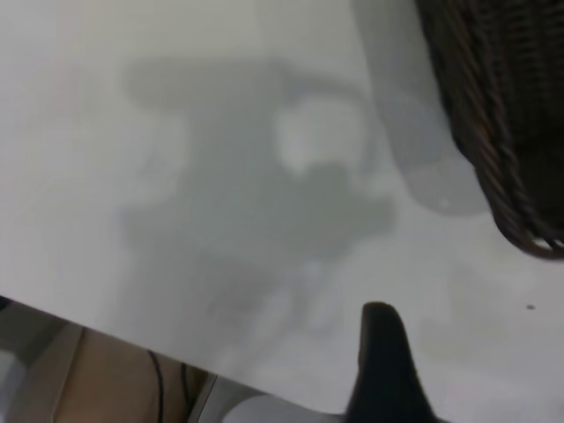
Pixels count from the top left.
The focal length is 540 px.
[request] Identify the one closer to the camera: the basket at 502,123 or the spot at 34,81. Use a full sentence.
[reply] In the depth comparison of the basket at 502,123 and the spot at 34,81, the closer one is the basket at 502,123.
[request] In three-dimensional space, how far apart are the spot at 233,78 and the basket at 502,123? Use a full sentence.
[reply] The actual distance between the spot at 233,78 and the basket at 502,123 is close to 149 mm.
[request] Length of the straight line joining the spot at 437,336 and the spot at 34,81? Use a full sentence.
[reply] Measured point to point, the spot at 437,336 and the spot at 34,81 are 279 mm apart.
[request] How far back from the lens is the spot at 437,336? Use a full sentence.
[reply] Along the camera's viewing axis, the spot at 437,336 is 343 mm out.
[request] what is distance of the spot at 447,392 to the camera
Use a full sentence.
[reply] The spot at 447,392 sits 350 mm from the camera.
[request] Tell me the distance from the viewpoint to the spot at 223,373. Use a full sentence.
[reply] In this image, the depth of the spot at 223,373 is roughly 332 mm.
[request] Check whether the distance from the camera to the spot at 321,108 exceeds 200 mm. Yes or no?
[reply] yes
